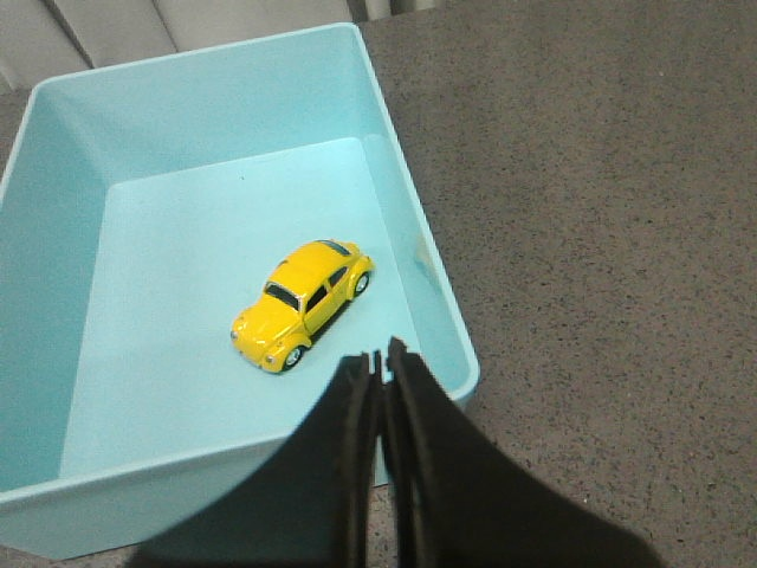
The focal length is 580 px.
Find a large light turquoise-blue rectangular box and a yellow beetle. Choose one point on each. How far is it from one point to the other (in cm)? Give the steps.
Large light turquoise-blue rectangular box: at (163, 178), depth ≈ 50.0 cm
Yellow beetle: at (327, 272), depth ≈ 36.8 cm
Difference across the image ≈ 17.1 cm
Depth difference = 50.0 - 36.8 = 13.2 cm
Total distance = √(difference across the image² + depth difference²) = √(17.1² + 13.2²) = 21.6 cm
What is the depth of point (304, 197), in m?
0.470
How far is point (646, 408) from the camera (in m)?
0.331
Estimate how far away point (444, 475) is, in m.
0.074
